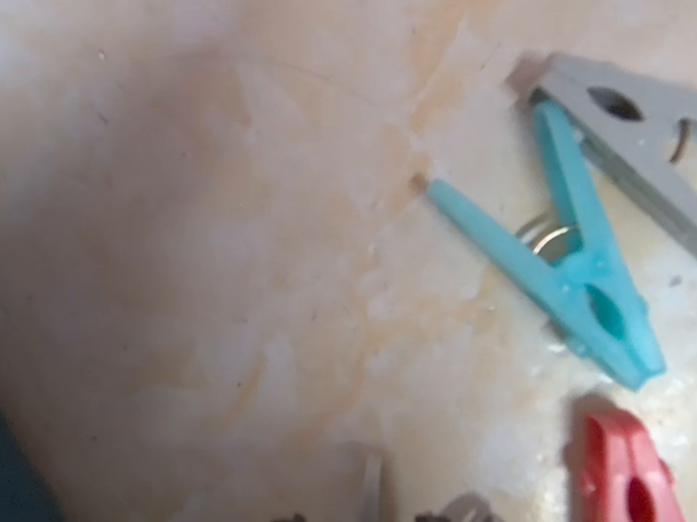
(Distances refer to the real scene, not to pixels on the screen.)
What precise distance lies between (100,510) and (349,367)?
0.220 feet

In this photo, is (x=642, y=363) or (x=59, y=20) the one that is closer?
(x=642, y=363)

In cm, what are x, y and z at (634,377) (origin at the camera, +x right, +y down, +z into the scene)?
(5.8, 2.2, 10.4)

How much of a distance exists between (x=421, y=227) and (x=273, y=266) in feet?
0.115

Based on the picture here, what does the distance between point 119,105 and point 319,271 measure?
63mm

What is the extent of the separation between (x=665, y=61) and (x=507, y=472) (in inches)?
3.61

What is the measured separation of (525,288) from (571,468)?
0.038m

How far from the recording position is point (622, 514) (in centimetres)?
10.4

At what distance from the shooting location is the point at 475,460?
0.113m

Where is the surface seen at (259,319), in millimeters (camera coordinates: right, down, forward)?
(-20, 13, 120)

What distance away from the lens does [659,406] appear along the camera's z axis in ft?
0.361

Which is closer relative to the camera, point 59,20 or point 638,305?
point 638,305

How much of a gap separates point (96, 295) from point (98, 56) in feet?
0.181

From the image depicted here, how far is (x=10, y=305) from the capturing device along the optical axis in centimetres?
12.7

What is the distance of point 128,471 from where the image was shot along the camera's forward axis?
12.2 cm

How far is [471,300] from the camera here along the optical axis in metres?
0.115

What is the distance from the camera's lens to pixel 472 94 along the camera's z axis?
11.6 centimetres

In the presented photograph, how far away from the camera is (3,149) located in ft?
0.422

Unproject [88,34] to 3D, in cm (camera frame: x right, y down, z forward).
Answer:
(-6.4, -5.3, 12.7)

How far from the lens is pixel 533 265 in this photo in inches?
4.20
